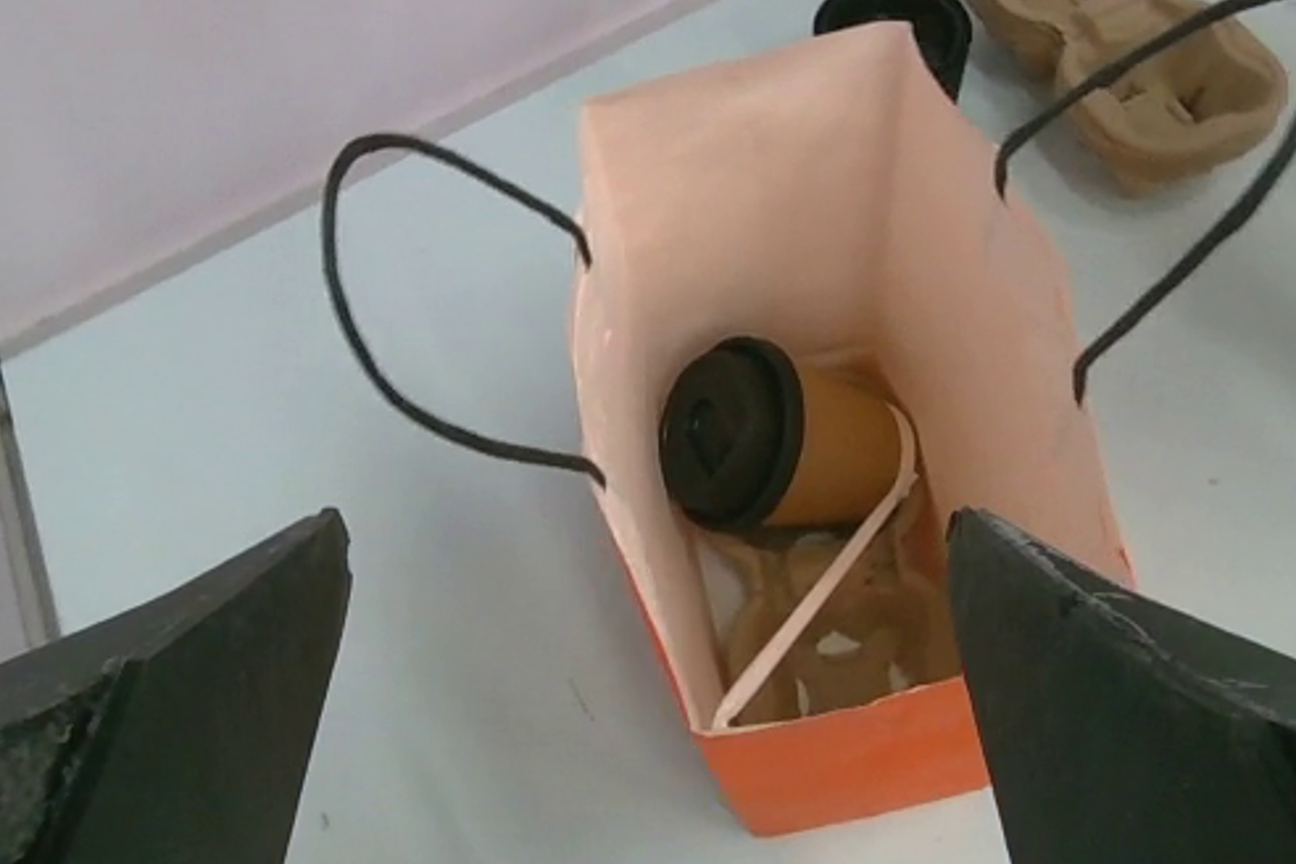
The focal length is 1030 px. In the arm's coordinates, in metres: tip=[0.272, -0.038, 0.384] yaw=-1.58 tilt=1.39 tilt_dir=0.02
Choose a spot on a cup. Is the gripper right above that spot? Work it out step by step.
Cup: pixel (778, 443)
Spot straight below the gripper: (756, 784)
Offset right in the image ≈ 0.014 m
Offset up in the image ≈ 0.145 m
Image right, in the arm's axes = (cos(yaw), sin(yaw)) = (cos(-1.58), sin(-1.58)) = (-0.009, -1.000)
Image up, in the arm's axes = (-sin(yaw), cos(yaw)) = (1.000, -0.009)
Move = offset right * image right + offset up * image up = 0.014 * (-0.009, -1.000) + 0.145 * (1.000, -0.009) = (0.145, -0.015) m
Goal = tip + move = (0.272, -0.038) + (0.145, -0.015) = (0.417, -0.053) m
Length of the move = sqrt(0.145^2 + (-0.015)^2) = 0.146 m
Lined up (within 0.02 m)? 0.146 >= 0.02, so no
